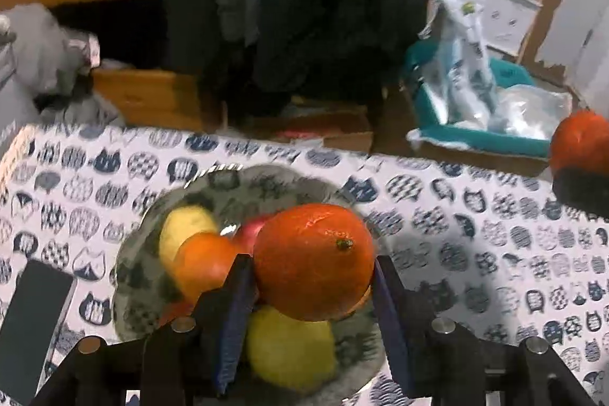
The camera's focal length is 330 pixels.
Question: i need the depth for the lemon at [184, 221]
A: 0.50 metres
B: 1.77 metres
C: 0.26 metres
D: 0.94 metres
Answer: C

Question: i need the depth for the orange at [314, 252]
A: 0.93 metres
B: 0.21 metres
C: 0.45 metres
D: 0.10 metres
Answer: D

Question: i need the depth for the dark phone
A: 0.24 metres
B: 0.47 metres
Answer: A

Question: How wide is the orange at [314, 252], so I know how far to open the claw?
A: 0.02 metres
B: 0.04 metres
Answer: B

